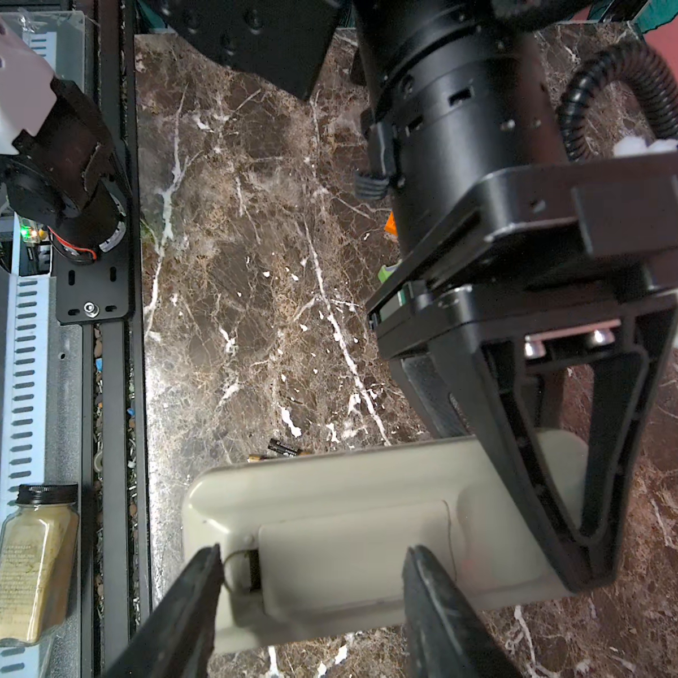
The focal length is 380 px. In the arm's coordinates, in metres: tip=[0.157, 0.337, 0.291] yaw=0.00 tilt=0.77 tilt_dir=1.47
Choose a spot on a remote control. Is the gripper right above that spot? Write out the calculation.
Remote control: at (358, 510)
Spot straight below the gripper: (302, 560)
Error right in the picture ≈ 0.016 m
Error up in the picture ≈ 0.012 m
Picture right, in the arm's axes = (cos(yaw), sin(yaw)) = (cos(0.00), sin(0.00)) = (1.000, 0.000)
Picture up, in the arm's axes = (-sin(yaw), cos(yaw)) = (0.000, 1.000)
Move = error right × picture right + error up × picture up = 0.016 × (1.000, 0.000) + 0.012 × (0.000, 1.000) = (0.016, 0.012) m
New position = tip + move = (0.157, 0.337) + (0.016, 0.012) = (0.173, 0.349) m
Distance to move = √(0.016² + 0.012²) = 0.02000 m
Lined up (within 0.02 m)? 0.02000 ≥ 0.02, so no
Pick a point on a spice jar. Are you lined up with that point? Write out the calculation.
Spice jar: at (33, 564)
Spot straight below the gripper: (302, 560)
Error right in the picture ≈ -0.187 m
Error up in the picture ≈ -0.038 m
Picture right, in the arm's axes = (cos(yaw), sin(yaw)) = (cos(0.00), sin(0.00)) = (1.000, 0.000)
Picture up, in the arm's axes = (-sin(yaw), cos(yaw)) = (0.000, 1.000)
Move = error right × picture right + error up × picture up = -0.187 × (1.000, 0.000) + (-0.038) × (0.000, 1.000) = (-0.187, -0.038) m
New position = tip + move = (0.157, 0.337) + (-0.187, -0.038) = (-0.030, 0.299) m
Distance to move = √((-0.187)² + (-0.038)²) = 0.191 m
Lined up (within 0.02 m)? 0.191 ≥ 0.02, so no
